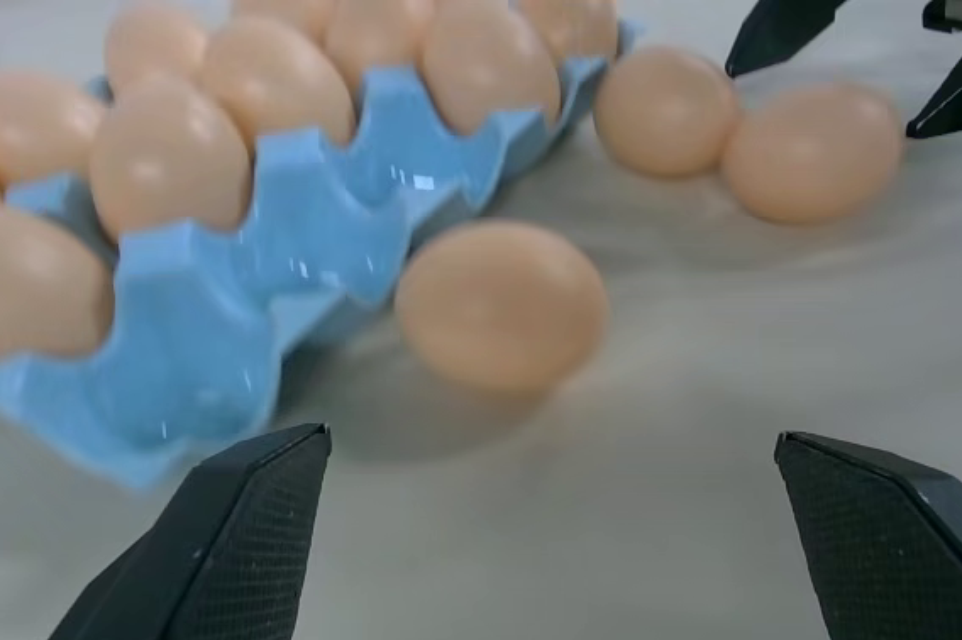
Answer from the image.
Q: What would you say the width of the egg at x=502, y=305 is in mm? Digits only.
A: 48
